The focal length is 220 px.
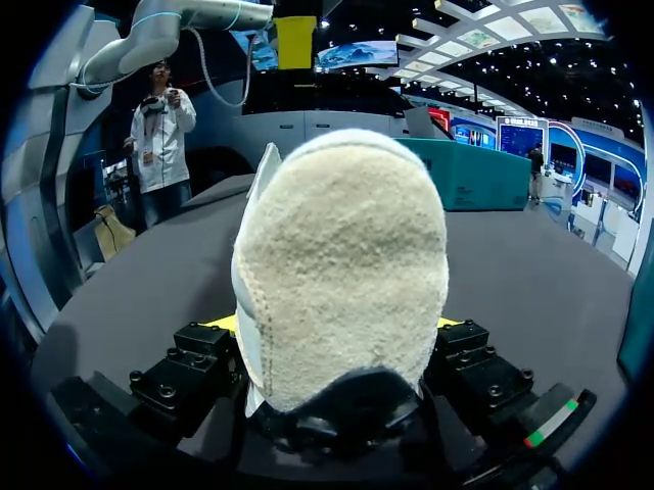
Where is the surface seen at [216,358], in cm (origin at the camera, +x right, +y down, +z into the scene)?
(-4.2, 4.5, 6.1)

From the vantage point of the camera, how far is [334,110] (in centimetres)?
229.0

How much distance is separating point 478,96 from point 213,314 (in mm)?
6557

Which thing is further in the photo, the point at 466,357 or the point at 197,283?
the point at 197,283

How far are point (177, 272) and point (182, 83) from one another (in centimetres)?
345.6

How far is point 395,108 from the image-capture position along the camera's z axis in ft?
7.795

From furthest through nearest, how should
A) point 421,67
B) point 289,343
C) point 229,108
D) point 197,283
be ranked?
point 421,67 → point 229,108 → point 197,283 → point 289,343

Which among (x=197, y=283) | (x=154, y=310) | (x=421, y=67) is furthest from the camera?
(x=421, y=67)

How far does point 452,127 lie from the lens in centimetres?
410.6

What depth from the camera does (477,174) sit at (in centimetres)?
35.6

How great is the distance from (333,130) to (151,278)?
2.516 metres

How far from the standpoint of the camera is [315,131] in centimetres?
231.1

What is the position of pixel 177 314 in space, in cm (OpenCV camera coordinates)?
(-13.5, 6.9, 14.4)

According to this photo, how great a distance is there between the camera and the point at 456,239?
0.275m

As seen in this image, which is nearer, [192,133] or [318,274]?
[318,274]

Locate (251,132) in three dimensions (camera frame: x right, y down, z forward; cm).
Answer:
(-93.7, -121.0, 221.2)

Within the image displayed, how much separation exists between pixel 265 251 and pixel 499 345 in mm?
170

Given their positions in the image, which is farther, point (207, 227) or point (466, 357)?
point (207, 227)

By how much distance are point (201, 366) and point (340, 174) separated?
0.247ft

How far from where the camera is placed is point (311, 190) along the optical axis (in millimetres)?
50

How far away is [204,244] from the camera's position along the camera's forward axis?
0.268 metres

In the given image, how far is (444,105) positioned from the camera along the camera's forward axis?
3948 millimetres

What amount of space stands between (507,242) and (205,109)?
3025 mm
